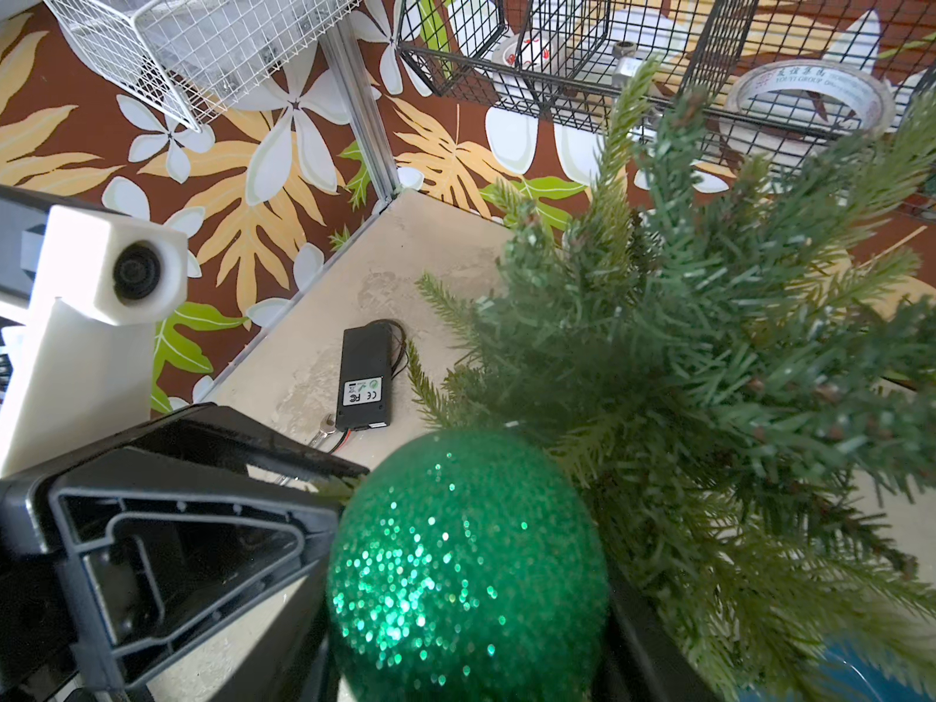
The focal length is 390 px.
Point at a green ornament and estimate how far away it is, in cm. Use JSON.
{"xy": [470, 583], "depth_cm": 6.2}
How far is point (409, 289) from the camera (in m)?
0.617
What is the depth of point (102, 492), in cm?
11.0
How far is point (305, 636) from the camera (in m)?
0.065
